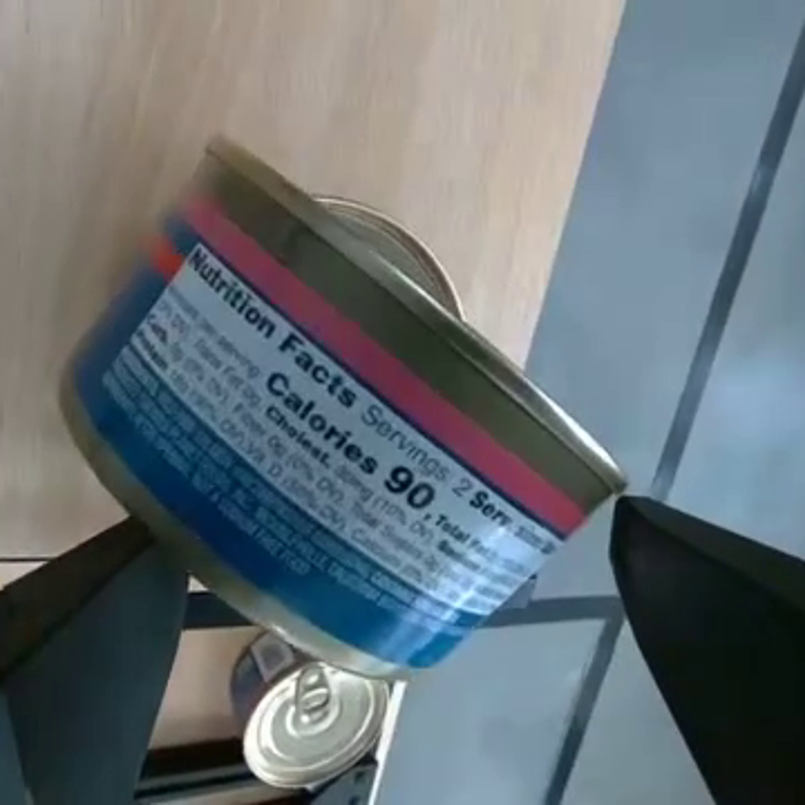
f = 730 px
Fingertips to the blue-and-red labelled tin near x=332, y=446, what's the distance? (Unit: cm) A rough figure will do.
3 centimetres.
